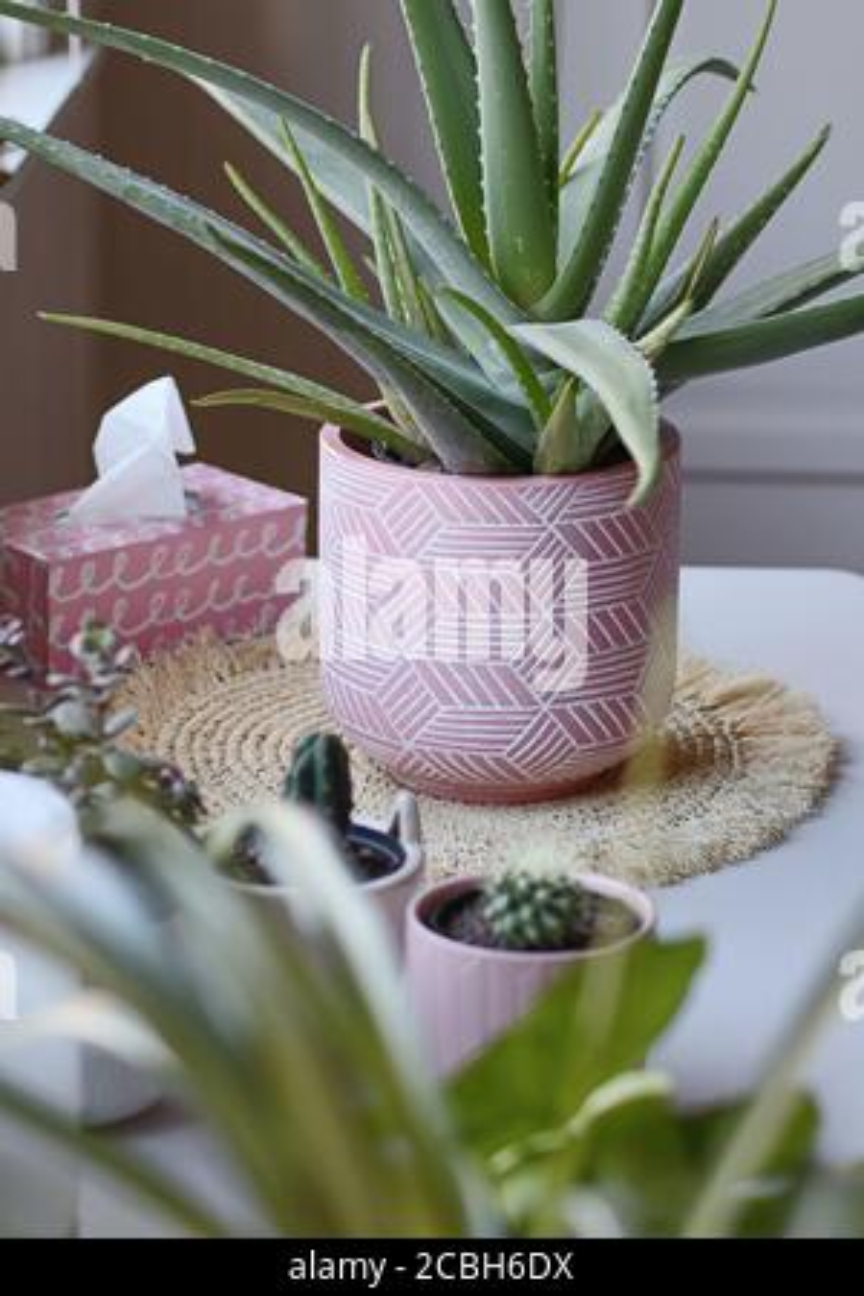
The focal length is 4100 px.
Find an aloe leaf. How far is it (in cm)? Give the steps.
Pixel: (272, 269)
Endpoints: (1, 119), (525, 419)
Apparent size = sqrt((525 - 1)^2 + (419 - 119)^2) = 604 px
Actual size: about 29.9 cm
Depth = focal length * actual size / apparent size = 4100 * 29.9 / 604 = 203.0 cm
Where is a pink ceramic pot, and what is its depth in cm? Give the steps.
Pixel: (496, 620)
Endpoints: (324, 588), (675, 655)
Apparent size = sqrt((675 - 324)^2 + (655 - 588)^2) = 357 px
Actual size: about 18.1 cm
Depth = focal length * actual size / apparent size = 4100 * 18.1 / 357 = 207.9 cm
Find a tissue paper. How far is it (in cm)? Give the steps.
Pixel: (139, 459)
Endpoints: (113, 519), (174, 381)
Apparent size = sqrt((174 - 113)^2 + (519 - 381)^2) = 151 px
Actual size: about 8.4 cm
Depth = focal length * actual size / apparent size = 4100 * 8.4 / 151 = 228.1 cm
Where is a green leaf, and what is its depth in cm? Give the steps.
Pixel: (260, 375)
Endpoints: (41, 315), (421, 450)
Apparent size = sqrt((421 - 41)^2 + (450 - 315)^2) = 403 px
Actual size: about 20.9 cm
Depth = focal length * actual size / apparent size = 4100 * 20.9 / 403 = 212.6 cm
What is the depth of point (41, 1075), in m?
1.738
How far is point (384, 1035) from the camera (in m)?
1.340
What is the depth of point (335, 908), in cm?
136.0
